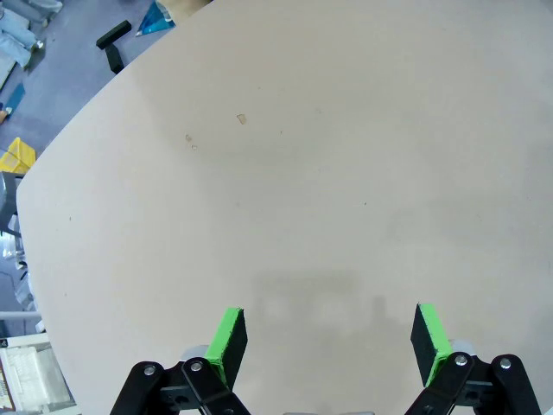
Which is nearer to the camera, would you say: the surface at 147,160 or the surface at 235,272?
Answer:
The surface at 235,272.
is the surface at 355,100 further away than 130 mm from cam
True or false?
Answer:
True.
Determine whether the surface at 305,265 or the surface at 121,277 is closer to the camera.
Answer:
The surface at 305,265.
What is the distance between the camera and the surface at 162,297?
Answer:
About 278 mm.
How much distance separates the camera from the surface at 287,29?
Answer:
About 292 mm.
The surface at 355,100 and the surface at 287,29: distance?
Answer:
About 115 mm.
